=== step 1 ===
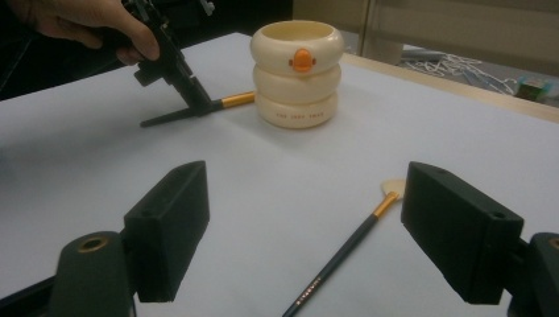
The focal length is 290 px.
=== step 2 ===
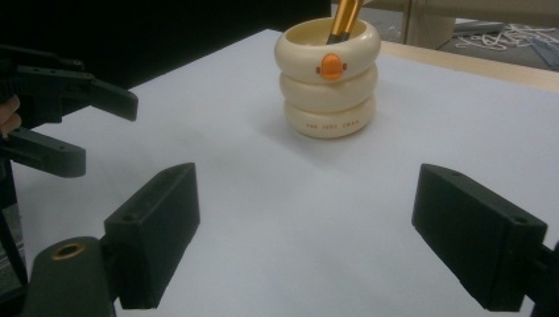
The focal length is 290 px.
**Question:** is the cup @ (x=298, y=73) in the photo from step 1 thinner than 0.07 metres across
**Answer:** no

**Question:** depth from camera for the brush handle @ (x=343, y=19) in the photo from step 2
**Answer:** approximately 0.285 metres

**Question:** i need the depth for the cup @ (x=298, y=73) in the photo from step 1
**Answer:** approximately 0.287 metres

